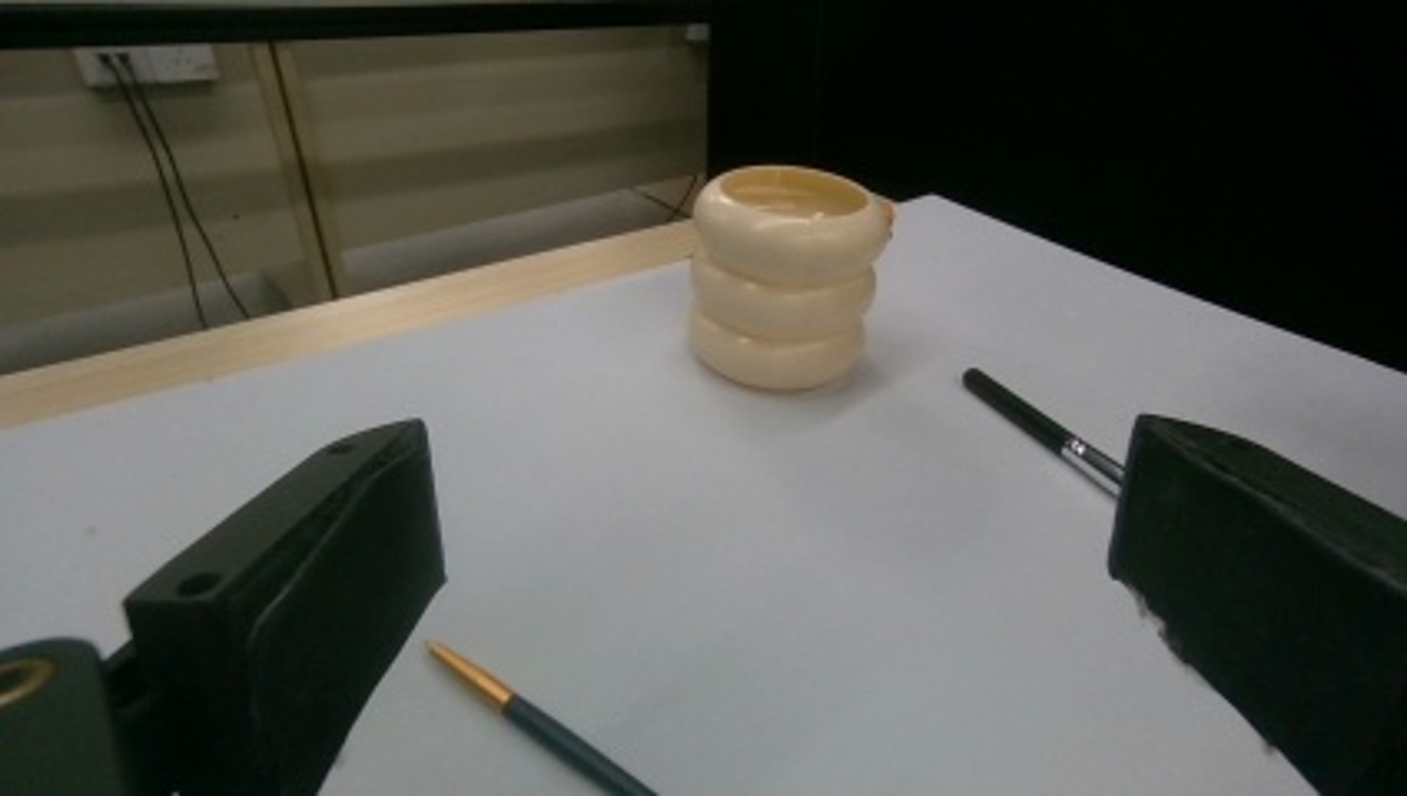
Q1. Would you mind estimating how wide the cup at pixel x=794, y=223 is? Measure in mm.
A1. Width-wise, the cup at pixel x=794, y=223 comes in at 96mm.

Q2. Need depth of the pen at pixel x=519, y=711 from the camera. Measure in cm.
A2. The estimated depth of the pen at pixel x=519, y=711 from the camera is 23.1cm.

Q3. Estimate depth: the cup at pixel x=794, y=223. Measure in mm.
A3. From the lens, the cup at pixel x=794, y=223 is about 345mm away.

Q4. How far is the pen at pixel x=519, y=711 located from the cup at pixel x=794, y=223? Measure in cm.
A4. Straight-line distance, the pen at pixel x=519, y=711 to the cup at pixel x=794, y=223: 24.0cm.

